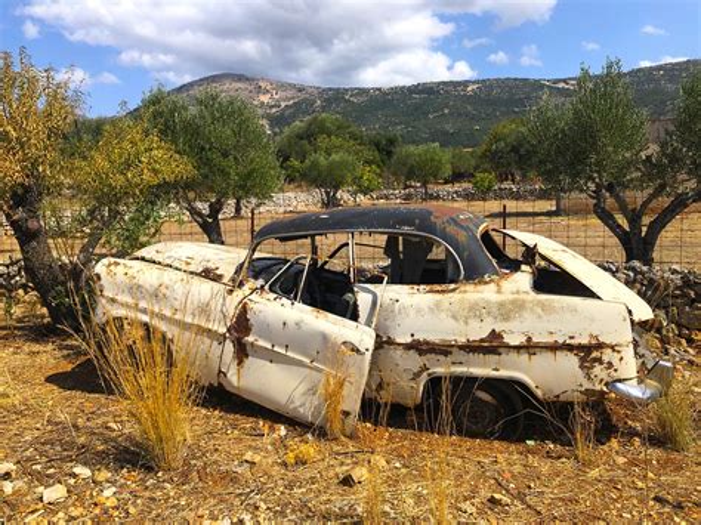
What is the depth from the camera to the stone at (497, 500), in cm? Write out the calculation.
Edges: (487, 497), (511, 502)
Physical size across the view ≈ 13.9 cm
Size in the image = √((511 − 487)² + (502 − 497)²) = 25 px
Focal length ≈ 600 px
Distance from the camera = focal length × physical size ÷ size in the image = 600 × 13.9 ÷ 25 = 333.6 cm
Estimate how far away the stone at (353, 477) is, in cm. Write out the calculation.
Edges: (339, 482), (368, 469)
Physical size across the view ≈ 18.9 cm
Size in the image = √((368 − 339)² + (482 − 469)²) = 32 px
Distance from the camera = focal length × physical size ÷ size in the image = 600 × 18.9 ÷ 32 = 354.4 cm
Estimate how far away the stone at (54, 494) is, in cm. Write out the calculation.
Edges: (41, 497), (67, 490)
Physical size across the view ≈ 15.2 cm
Size in the image = √((67 − 41)² + (497 − 490)²) = 27 px
Distance from the camera = focal length × physical size ÷ size in the image = 600 × 15.2 ÷ 27 = 337.8 cm
